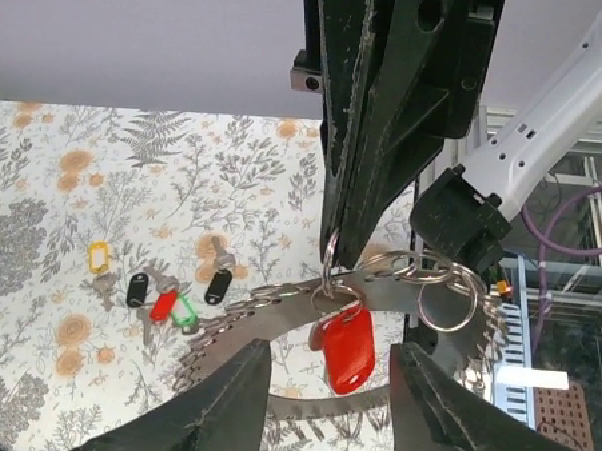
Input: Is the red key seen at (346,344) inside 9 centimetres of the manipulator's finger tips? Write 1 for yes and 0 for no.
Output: 1
